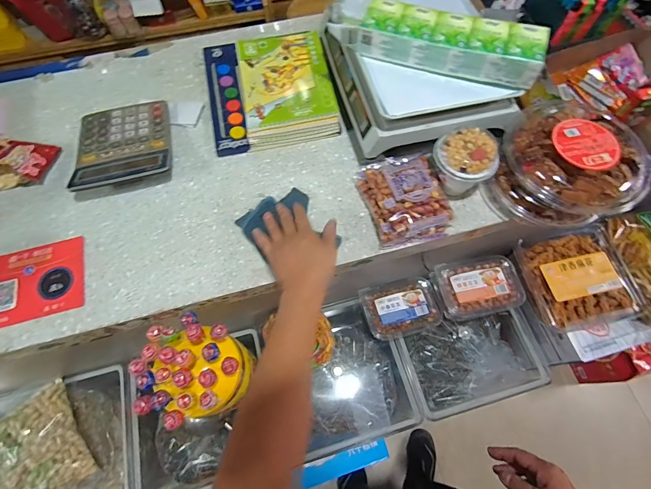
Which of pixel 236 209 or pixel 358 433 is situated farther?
pixel 358 433

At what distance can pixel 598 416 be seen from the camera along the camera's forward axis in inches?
53.09

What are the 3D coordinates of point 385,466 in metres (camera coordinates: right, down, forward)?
(0.220, 0.809, 1.262)

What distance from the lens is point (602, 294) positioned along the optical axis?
0.729 m

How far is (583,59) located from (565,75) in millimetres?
34

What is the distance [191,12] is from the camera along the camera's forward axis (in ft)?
4.146

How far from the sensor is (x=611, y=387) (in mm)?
1384

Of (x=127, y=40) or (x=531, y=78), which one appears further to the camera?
(x=127, y=40)

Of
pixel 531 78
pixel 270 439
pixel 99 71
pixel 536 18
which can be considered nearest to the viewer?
pixel 270 439

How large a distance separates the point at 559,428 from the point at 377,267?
1149 mm

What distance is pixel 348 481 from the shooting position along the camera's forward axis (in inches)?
48.23

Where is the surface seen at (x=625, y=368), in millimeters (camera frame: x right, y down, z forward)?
(1018, 421, 1171)

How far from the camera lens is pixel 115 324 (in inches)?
20.24

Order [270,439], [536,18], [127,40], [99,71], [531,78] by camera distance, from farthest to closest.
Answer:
[127,40] → [99,71] → [536,18] → [531,78] → [270,439]

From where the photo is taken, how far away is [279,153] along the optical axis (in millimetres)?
629

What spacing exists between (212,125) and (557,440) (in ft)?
5.281

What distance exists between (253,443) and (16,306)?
1.510ft

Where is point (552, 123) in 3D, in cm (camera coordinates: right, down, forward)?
(35.1, -18.6, 53.3)

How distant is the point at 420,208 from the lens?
535mm

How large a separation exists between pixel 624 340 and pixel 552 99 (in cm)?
53.4

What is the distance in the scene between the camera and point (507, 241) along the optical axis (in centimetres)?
76.3

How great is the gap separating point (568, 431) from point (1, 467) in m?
1.718

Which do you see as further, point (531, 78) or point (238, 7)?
point (238, 7)
